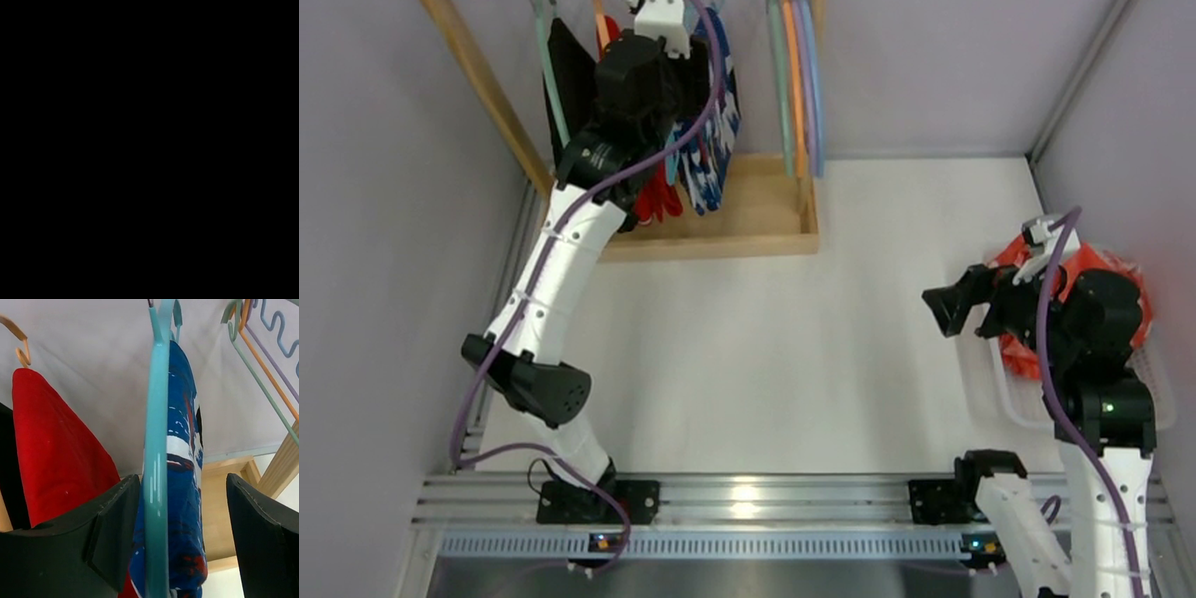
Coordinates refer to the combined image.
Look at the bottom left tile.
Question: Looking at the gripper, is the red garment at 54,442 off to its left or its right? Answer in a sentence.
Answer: With respect to the fingers, the red garment at 54,442 is located on the left.

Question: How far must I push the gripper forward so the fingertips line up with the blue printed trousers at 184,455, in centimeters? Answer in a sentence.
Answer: For the fingertips to be even with the blue printed trousers at 184,455, the arm must advance 4.5 cm.

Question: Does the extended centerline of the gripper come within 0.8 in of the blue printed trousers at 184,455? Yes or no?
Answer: no

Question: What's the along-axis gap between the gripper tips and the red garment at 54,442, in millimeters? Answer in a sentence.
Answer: For the fingertips to be even with the red garment at 54,442, the arm must advance 67 mm.

